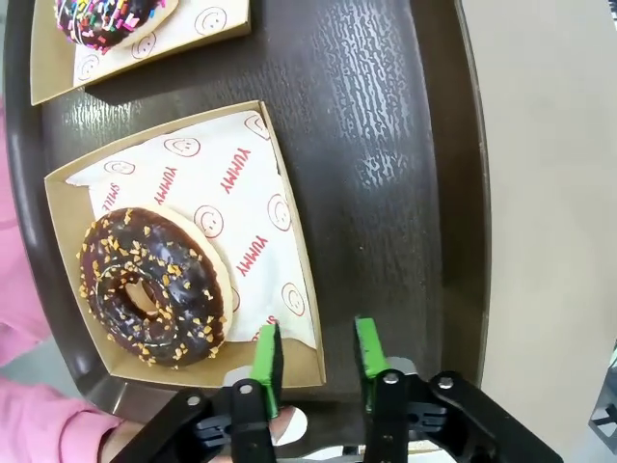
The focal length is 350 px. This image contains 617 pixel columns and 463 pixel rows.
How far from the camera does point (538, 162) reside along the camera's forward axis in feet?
1.057

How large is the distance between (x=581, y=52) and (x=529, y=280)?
28.6cm

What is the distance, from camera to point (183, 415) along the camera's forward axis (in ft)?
0.283

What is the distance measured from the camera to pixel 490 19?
0.291 metres

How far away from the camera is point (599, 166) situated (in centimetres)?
30.6

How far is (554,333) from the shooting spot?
14.36 inches

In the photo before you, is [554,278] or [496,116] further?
[554,278]

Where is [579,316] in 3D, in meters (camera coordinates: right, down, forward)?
(0.360, 0.107, 0.354)

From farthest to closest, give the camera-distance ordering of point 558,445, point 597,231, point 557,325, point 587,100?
point 558,445 → point 557,325 → point 597,231 → point 587,100

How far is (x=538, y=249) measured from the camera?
1.132ft

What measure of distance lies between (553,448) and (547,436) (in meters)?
0.048

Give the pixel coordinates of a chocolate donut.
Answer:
(149,288)

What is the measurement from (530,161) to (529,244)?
95mm

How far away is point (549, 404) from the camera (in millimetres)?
391

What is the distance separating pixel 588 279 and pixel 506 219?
0.156 meters

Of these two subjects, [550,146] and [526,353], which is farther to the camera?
[526,353]

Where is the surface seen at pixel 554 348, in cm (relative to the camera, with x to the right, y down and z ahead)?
(33.2, 15.1, 37.0)

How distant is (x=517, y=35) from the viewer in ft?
0.950

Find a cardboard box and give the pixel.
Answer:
[270, 203]
